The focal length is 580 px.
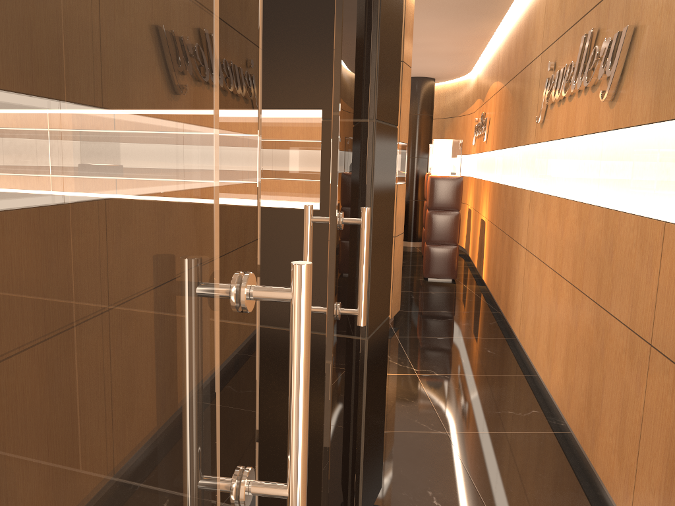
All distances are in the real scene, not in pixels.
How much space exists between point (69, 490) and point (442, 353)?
5011mm

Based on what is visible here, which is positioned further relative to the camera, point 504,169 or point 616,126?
point 504,169

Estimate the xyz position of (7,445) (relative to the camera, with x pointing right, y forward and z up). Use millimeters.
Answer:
(-159, 281, -93)

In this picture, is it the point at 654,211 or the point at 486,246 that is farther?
the point at 486,246

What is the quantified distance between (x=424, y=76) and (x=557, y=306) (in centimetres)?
809

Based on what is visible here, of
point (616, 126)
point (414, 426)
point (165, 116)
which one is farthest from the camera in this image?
point (414, 426)

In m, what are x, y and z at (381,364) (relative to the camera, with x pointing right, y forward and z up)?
(0.20, 2.68, -0.51)

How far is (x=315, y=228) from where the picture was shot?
7.87 feet

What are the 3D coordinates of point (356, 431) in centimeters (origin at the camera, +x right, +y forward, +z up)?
(8, 245, -75)

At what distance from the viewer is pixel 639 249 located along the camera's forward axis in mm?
2594

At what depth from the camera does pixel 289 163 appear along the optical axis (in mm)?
2402

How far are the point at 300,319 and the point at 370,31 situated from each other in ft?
5.76

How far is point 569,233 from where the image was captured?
376cm

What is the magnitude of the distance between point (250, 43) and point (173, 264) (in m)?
0.30

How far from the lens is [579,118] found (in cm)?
368

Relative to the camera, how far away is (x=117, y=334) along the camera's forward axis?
383 mm

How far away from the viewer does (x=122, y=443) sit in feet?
1.30

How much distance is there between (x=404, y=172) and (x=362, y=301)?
454 cm

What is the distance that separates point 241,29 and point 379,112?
1736 millimetres

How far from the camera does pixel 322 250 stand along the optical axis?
240 cm

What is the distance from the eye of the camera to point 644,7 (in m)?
2.68

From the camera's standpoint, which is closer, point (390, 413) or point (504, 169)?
point (390, 413)

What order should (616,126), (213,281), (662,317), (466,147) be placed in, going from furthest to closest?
1. (466,147)
2. (616,126)
3. (662,317)
4. (213,281)
